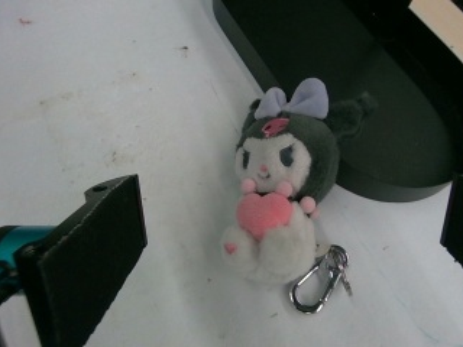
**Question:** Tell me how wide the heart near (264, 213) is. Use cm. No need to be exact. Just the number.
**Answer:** 3

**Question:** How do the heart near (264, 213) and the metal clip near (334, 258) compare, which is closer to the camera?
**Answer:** heart

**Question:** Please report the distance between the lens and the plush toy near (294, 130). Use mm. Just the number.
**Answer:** 180

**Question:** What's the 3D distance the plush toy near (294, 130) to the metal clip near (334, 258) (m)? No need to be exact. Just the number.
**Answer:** 0.09

